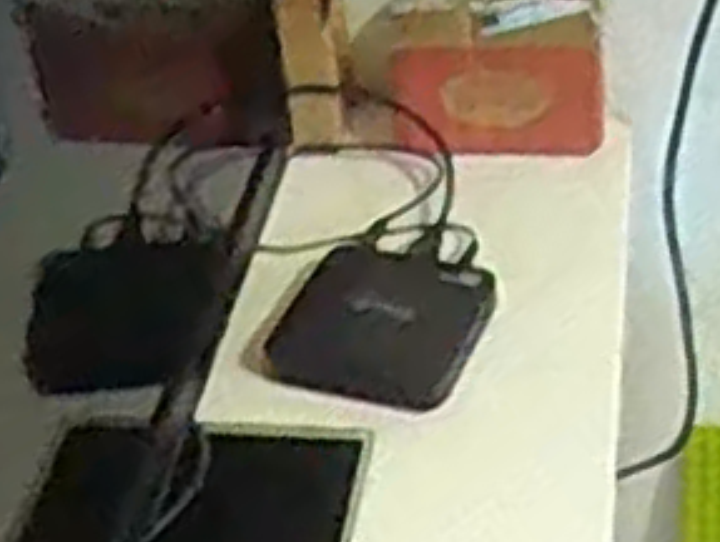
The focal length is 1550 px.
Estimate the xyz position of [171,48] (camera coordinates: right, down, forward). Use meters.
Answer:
(-0.122, -0.144, 1.008)

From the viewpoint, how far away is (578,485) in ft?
2.471

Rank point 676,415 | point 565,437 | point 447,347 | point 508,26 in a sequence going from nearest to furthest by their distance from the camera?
point 565,437
point 447,347
point 508,26
point 676,415

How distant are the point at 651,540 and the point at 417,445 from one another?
522 millimetres

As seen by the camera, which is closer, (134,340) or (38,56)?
(134,340)

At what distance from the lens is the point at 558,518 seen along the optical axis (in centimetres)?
74.7

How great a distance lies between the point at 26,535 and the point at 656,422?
0.533 metres

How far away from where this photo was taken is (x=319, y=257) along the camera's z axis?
892 millimetres

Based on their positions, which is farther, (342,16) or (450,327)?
(342,16)

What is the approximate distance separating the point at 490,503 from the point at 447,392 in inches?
2.82

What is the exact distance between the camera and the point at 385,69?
98.2cm

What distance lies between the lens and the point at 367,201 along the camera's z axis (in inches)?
39.93

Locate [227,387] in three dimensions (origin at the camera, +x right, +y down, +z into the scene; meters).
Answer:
(-0.070, 0.061, 0.830)

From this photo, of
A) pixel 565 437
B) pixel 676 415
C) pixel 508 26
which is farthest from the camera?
pixel 676 415

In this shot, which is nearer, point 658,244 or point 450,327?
point 450,327

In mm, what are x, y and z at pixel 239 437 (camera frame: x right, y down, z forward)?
(-59, 82, 779)

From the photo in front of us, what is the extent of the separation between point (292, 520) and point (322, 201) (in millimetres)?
325

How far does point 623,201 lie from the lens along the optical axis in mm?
990

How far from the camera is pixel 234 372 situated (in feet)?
2.757

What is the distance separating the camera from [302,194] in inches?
41.00

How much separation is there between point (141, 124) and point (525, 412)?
0.375 metres

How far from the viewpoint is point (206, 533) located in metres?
0.736

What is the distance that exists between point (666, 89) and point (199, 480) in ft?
1.308
